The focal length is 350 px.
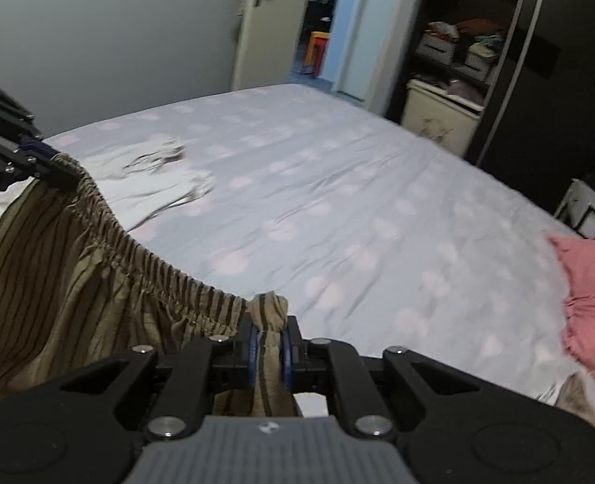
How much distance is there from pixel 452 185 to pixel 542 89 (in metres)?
1.405

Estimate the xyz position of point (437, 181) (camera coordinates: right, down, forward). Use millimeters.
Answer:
(493, -210, 1156)

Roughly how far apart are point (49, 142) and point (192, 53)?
1.358m

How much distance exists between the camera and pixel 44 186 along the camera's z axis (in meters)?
0.199

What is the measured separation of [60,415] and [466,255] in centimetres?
92.9

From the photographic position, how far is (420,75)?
232.5 cm

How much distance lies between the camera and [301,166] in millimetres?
974

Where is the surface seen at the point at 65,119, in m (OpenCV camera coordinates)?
(-1.194, -0.637, 1.459)

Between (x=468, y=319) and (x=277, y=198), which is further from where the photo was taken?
(x=277, y=198)

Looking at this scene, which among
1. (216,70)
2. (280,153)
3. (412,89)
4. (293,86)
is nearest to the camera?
(280,153)

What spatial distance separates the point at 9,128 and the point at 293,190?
2.296 ft

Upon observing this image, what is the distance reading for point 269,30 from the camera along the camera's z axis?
83.69 inches

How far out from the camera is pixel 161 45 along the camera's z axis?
1.656m

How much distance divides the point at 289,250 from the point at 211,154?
399 mm

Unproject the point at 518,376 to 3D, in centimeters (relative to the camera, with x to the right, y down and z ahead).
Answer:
(44.1, 26.4, 56.1)

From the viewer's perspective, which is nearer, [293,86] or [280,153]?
[280,153]

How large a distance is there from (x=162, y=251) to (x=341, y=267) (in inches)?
13.37

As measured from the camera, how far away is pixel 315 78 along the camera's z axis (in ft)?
11.941

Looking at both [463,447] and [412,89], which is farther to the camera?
[412,89]

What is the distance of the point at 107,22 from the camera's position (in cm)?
132.8

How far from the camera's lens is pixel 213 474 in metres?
0.045

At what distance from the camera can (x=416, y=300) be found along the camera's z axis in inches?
26.10

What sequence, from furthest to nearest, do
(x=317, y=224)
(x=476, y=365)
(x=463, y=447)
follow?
(x=317, y=224), (x=476, y=365), (x=463, y=447)
